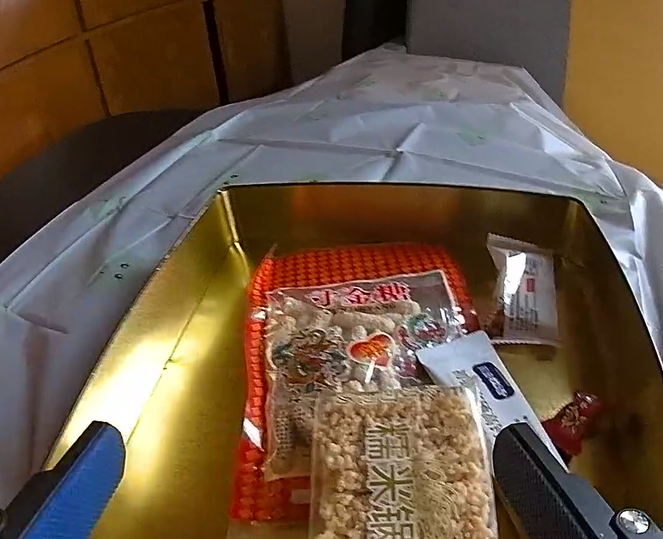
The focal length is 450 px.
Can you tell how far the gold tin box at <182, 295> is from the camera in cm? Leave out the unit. 28.7
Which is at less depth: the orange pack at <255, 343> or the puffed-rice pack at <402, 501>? puffed-rice pack
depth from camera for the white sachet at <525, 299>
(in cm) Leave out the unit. 25.8
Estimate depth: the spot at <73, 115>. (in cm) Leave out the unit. 75.0
